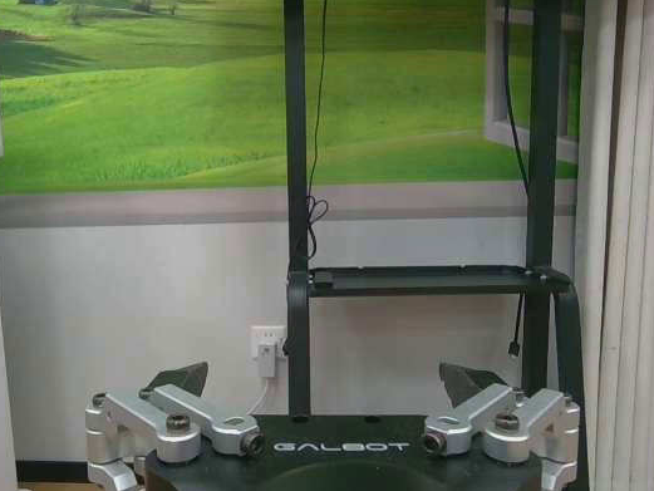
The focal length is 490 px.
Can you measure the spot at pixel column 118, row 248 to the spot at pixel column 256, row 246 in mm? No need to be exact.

349 mm

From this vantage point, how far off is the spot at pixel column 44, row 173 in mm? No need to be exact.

1179 mm

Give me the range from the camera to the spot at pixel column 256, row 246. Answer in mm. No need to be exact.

1194 mm

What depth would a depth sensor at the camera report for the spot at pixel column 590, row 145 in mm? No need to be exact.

1046 mm

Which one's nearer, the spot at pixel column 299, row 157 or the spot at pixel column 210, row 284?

The spot at pixel column 299, row 157

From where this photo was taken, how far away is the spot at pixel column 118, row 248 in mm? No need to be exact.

1198 mm

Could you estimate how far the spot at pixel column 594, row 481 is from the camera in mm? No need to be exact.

1080 mm

